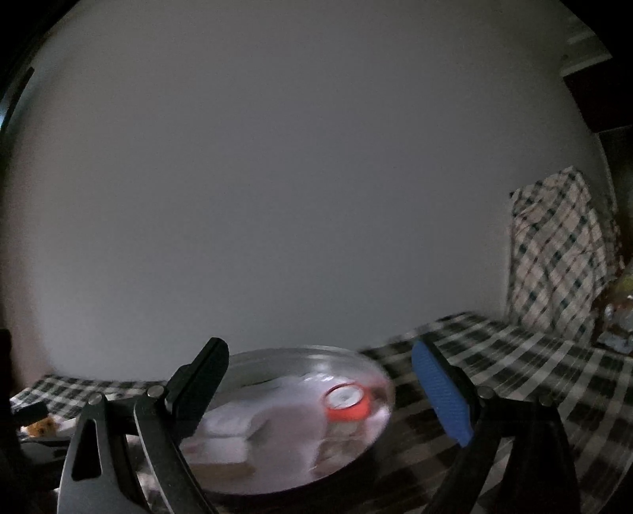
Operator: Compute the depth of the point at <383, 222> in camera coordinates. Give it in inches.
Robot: 17.3 inches.
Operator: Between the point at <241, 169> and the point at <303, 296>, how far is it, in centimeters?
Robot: 24.9 centimeters.
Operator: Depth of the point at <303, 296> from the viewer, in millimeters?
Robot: 425 millimeters.
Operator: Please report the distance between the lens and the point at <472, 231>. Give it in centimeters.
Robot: 49.0 centimeters.
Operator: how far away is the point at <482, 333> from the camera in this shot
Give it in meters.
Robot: 0.386 meters.
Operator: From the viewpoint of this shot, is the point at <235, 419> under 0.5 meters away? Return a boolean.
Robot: True
